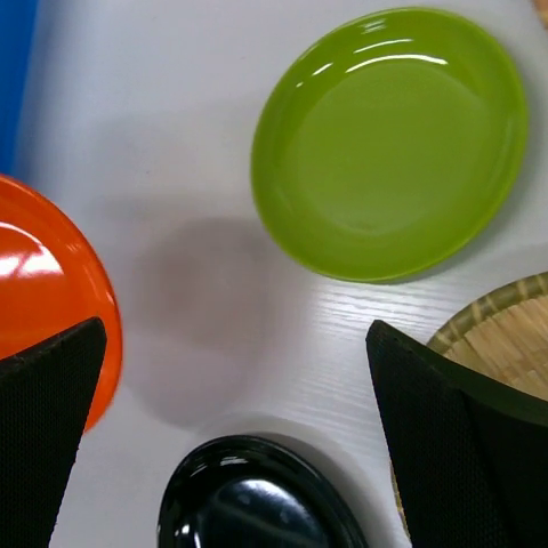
If every pixel's y were replaced by height minus y, which side would the green plate at <391, 136> land on, right or left?

right

Which way should the green plate at <391, 136> slide to reach the nearer side edge of the photo, left or right?

right

